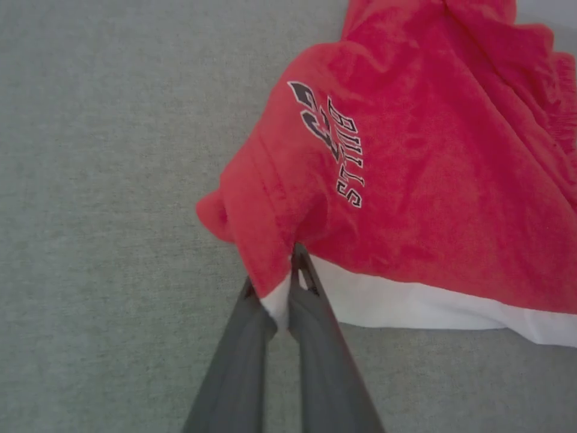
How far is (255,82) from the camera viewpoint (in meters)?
0.190

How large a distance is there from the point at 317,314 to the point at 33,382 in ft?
0.416

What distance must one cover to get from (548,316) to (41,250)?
0.901ft

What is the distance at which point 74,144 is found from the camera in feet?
0.500

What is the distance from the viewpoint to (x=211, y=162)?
0.162 m

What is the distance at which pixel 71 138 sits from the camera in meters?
0.153

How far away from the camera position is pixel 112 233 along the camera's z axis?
0.140 meters

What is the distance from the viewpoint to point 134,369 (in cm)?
12.6

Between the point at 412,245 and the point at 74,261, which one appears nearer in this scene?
the point at 74,261

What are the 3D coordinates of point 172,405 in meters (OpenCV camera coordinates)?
(-0.049, 0.080, 0.126)

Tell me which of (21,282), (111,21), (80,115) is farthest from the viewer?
(111,21)

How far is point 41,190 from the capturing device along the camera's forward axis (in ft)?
0.463

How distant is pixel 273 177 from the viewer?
0.329 ft

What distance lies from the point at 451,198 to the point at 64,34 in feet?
0.867

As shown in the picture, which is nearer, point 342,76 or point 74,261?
point 74,261

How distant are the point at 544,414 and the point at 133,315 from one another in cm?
23.5

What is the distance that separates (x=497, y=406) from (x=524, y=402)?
0.069 ft

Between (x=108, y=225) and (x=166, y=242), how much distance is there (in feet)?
0.092

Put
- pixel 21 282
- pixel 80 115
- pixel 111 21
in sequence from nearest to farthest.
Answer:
1. pixel 21 282
2. pixel 80 115
3. pixel 111 21

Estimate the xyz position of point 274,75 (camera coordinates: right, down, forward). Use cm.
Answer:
(-1.0, -9.4, 19.6)

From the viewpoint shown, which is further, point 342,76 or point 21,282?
point 342,76

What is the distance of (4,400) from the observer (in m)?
0.114

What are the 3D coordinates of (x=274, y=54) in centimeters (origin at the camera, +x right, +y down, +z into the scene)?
(-1.0, -11.4, 20.4)
